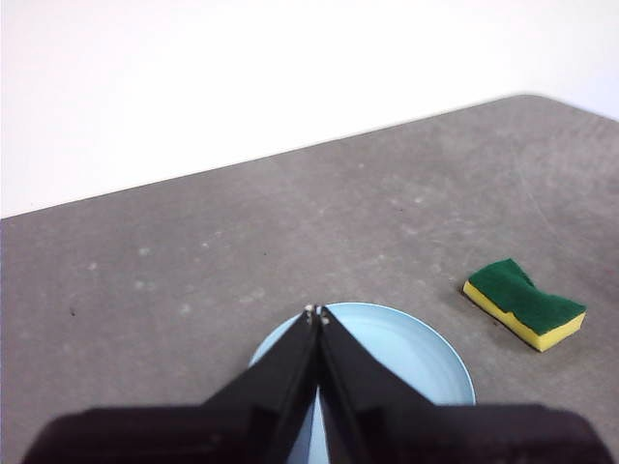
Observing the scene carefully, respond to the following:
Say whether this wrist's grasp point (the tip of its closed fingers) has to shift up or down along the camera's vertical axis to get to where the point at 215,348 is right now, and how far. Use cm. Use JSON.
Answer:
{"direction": "down", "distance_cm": 9.4}

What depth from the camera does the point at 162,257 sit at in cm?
59.1

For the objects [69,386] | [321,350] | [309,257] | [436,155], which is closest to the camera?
[321,350]

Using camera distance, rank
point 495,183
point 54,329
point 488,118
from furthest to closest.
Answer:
point 488,118 → point 495,183 → point 54,329

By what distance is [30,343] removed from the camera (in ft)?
1.544

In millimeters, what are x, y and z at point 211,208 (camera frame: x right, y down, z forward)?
(-166, -38, 692)

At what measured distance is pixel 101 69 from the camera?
638 mm

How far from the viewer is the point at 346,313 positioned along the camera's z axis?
1.541ft

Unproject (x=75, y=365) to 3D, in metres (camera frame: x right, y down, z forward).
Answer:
(-0.243, 0.134, 0.445)

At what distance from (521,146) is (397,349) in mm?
583

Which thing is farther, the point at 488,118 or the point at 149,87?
the point at 488,118

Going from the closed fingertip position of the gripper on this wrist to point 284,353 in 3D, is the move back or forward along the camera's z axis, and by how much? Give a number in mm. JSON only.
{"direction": "back", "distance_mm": 34}

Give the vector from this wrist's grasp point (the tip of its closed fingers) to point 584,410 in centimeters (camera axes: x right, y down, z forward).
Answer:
(23.8, 13.1, 25.8)

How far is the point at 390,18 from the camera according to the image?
814mm

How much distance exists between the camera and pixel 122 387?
422mm

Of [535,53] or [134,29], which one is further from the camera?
[535,53]

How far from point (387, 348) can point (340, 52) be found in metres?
0.574

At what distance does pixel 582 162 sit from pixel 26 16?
884mm

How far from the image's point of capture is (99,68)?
25.02 inches

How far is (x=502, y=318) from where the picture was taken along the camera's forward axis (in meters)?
0.467

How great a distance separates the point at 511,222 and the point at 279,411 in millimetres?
630

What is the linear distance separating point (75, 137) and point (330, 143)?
450 mm

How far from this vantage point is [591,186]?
0.713m

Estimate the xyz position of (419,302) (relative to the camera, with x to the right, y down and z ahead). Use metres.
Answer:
(0.119, 0.081, 0.509)

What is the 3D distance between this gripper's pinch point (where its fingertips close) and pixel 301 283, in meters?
0.410

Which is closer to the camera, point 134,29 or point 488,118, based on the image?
point 134,29

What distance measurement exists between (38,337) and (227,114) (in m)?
0.454
